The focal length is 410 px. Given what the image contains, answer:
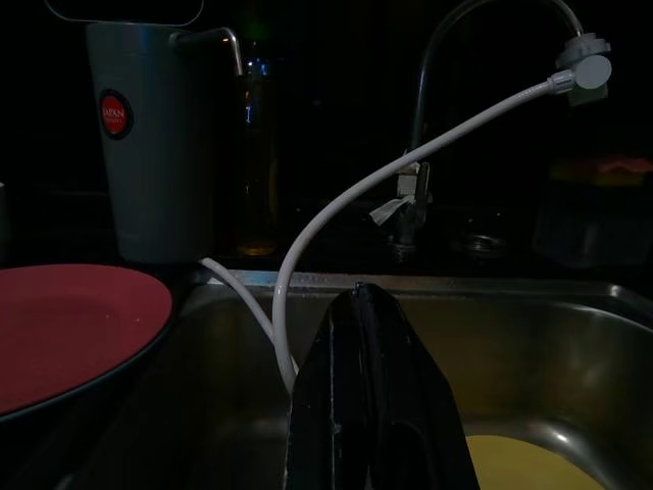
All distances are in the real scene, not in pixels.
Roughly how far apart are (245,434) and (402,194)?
1.113 ft

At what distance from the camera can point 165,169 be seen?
1.392 feet

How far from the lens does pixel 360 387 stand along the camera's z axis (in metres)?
0.070

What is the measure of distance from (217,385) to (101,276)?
17.3cm

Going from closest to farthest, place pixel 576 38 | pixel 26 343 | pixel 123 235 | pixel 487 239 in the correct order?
pixel 26 343 → pixel 576 38 → pixel 123 235 → pixel 487 239

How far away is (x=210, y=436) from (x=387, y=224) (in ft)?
1.055

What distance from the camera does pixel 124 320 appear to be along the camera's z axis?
32.2 cm

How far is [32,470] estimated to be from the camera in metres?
0.209

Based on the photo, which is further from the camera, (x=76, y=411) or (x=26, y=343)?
(x=26, y=343)

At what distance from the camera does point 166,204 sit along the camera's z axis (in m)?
0.436

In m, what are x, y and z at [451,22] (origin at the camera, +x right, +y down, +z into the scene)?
(0.135, -0.230, 0.434)

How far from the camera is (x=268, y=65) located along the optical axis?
0.459m

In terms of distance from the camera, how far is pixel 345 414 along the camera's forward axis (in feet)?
0.217

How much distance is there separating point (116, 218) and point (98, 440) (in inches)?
10.46

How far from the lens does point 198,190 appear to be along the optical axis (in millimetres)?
452

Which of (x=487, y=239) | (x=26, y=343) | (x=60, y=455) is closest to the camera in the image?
(x=60, y=455)

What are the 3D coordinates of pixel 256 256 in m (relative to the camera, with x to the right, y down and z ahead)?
(-0.083, 0.020, 0.504)

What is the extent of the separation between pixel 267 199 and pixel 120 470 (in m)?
0.305

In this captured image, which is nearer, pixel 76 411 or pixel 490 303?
pixel 76 411

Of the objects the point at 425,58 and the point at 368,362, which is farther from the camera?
the point at 425,58

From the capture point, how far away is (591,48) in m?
0.377

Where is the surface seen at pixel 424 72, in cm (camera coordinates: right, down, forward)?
(11.4, -19.0, 46.7)

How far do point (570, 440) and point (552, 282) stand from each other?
0.190 meters
